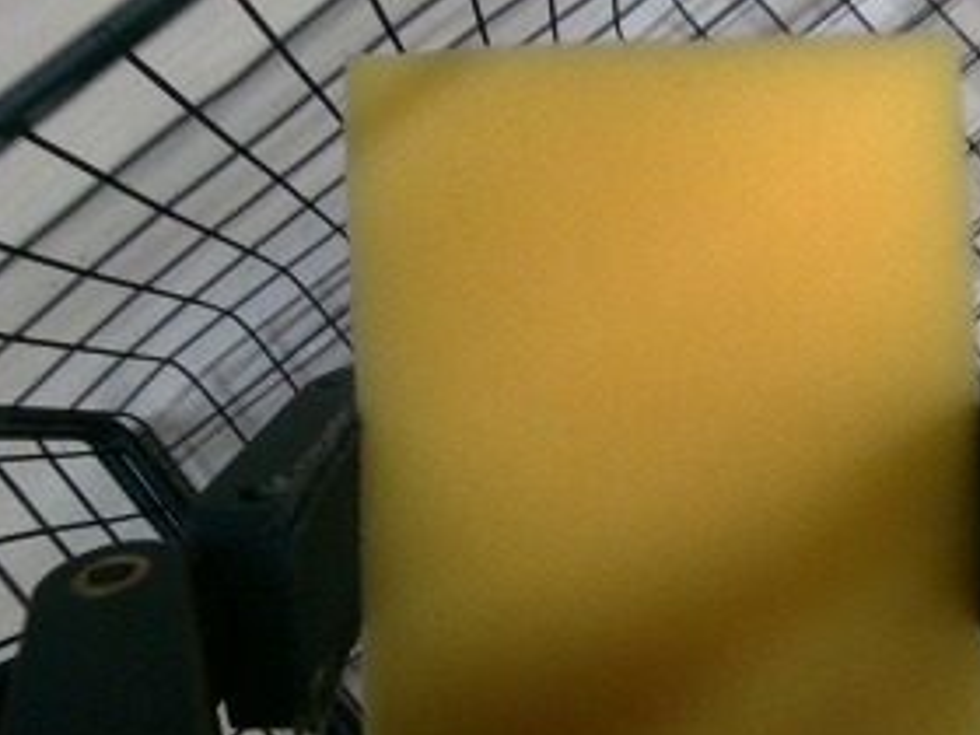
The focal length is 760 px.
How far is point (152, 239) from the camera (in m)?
0.15
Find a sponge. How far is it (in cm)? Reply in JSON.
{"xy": [659, 411], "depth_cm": 7.8}
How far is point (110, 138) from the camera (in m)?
0.15
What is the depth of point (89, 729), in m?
0.05
